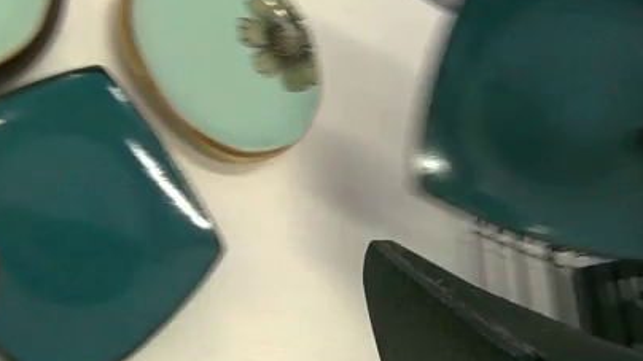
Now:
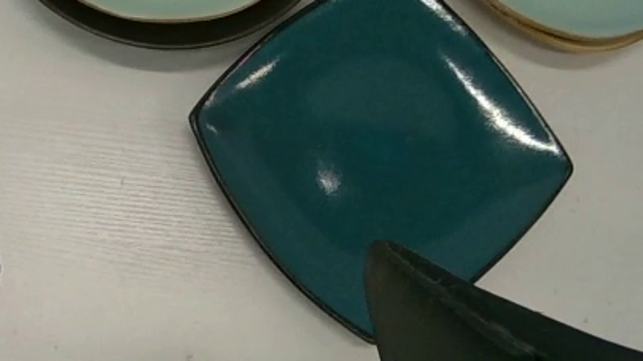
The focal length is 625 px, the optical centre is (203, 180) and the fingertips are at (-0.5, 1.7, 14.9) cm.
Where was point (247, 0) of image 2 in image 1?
out of view
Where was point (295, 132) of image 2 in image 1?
[0, 193]
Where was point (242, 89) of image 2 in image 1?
out of view
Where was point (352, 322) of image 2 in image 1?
out of view
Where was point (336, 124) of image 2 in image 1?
[38, 191]
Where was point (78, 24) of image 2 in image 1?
out of view
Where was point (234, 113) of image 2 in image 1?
out of view
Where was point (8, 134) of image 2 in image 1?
out of view
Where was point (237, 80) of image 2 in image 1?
out of view
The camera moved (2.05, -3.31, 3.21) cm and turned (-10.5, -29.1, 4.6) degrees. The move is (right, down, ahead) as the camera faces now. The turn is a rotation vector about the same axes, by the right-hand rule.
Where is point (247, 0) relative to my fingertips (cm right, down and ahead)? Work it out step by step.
In image 1: out of view, so can't triangulate
Depth by eye: about 35.4 cm
Right of the camera = (x - centre x) * depth / focal length = (247 - 203) * 35.4 / 625 = 2.5 cm
Down from the camera = (y - centre y) * depth / focal length = (0 - 180) * 35.4 / 625 = -10.2 cm
From the fingertips = (right, down, depth) - fingertips = (2.5, -10.2, 35.4) - (-0.5, 1.7, 14.9) = (3.0, -11.9, 20.5) cm
Between the fingers? no
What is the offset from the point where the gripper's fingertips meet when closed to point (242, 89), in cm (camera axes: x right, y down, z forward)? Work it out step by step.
In image 1: out of view, so can't triangulate
Depth by eye: about 35.6 cm
Right of the camera = (x - centre x) * depth / focal length = (242 - 203) * 35.6 / 625 = 2.2 cm
Down from the camera = (y - centre y) * depth / focal length = (89 - 180) * 35.6 / 625 = -5.2 cm
From the fingertips = (right, down, depth) - fingertips = (2.2, -5.2, 35.6) - (-0.5, 1.7, 14.9) = (2.7, -6.9, 20.7) cm
Between the fingers? no
